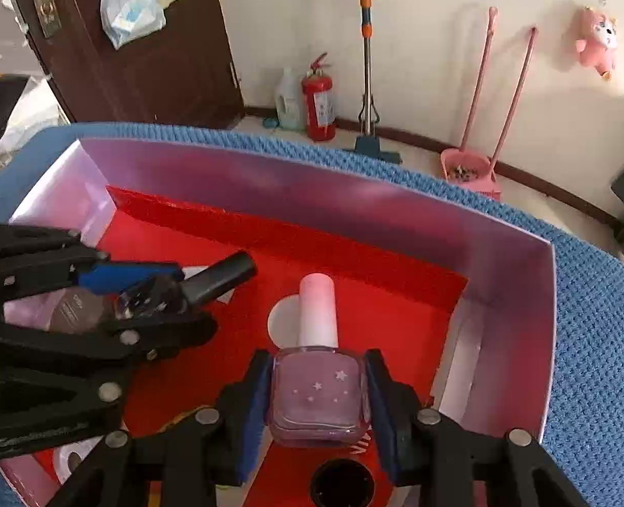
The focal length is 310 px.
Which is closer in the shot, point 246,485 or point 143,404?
point 246,485

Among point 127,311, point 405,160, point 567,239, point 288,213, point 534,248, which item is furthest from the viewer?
point 405,160

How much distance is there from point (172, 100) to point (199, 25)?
13.76 inches

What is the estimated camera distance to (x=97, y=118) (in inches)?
29.50

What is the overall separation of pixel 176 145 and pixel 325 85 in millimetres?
1154

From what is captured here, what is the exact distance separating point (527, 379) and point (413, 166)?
1232mm

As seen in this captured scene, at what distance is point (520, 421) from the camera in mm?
79

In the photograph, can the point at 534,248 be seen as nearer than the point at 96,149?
Yes

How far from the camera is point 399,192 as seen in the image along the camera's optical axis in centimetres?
12.3

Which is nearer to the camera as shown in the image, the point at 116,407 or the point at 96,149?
the point at 116,407

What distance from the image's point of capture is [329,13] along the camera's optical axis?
0.923 meters

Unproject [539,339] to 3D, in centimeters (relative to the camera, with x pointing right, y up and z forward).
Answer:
(8.4, -3.0, 9.0)

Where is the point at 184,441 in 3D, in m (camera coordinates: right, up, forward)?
(-0.031, -0.044, 0.060)

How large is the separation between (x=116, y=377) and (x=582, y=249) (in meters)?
0.296

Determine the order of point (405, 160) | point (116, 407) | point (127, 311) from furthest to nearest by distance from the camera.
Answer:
point (405, 160)
point (127, 311)
point (116, 407)

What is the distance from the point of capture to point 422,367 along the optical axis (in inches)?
5.55

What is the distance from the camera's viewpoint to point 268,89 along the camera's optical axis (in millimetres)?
1355

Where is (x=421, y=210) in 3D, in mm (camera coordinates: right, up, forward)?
(45, 18, 124)

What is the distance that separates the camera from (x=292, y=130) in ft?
4.575

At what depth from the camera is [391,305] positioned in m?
0.159

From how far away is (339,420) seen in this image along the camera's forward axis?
9.5cm

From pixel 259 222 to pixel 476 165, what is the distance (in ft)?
4.071

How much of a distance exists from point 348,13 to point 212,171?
3.735 feet
